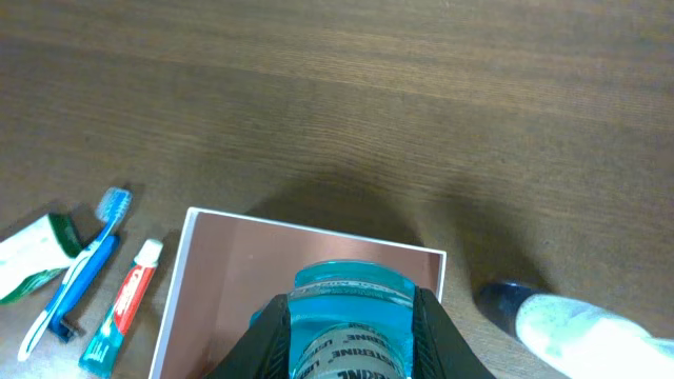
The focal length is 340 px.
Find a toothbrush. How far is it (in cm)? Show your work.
Pixel: (113, 206)
Opposite edges: (36, 345), (123, 189)
Size in pixels = sqrt((123 - 36)^2 + (345 - 189)^2) = 179 px
Actual size ≈ 18.5 cm
Depth = focal length * actual size / size in pixels = 340 * 18.5 / 179 = 35.1 cm
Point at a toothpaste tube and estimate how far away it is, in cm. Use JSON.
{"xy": [97, 361], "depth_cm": 33.3}
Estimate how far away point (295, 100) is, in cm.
36.4
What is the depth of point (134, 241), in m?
0.360
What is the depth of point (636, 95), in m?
0.321
